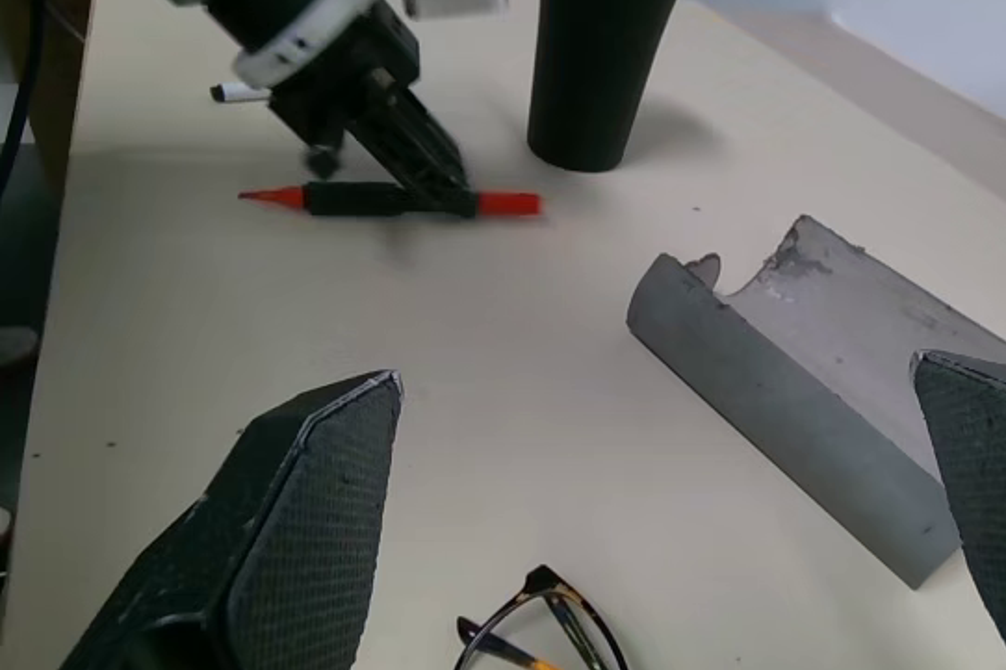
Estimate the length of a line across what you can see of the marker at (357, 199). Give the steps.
Actual span ≈ 13.4 cm
Endpoints: (251, 199), (541, 199)
Apparent span = 541 - 251 = 290 px
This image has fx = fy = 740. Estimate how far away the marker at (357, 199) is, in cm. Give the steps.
Depth = focal length · actual span / apparent span = 740 · 13.4 / 290 = 34.2 cm
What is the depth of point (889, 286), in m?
0.330
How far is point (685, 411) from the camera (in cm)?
28.5
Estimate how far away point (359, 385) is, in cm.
8.6
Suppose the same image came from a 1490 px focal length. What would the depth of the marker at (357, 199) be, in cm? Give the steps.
Depth = focal length · actual span / apparent span = 1490 · 13.4 / 290 = 68.8 cm
